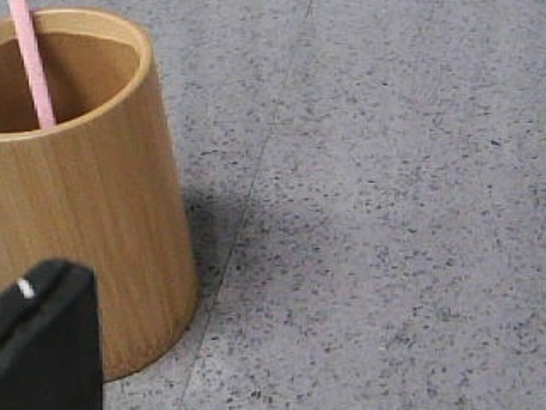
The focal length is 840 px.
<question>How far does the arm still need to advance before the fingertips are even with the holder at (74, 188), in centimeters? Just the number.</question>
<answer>15.5</answer>
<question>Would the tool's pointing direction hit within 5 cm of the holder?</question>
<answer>no</answer>
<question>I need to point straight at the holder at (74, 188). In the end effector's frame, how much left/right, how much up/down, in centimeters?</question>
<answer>left by 8.5, then down by 6.2</answer>
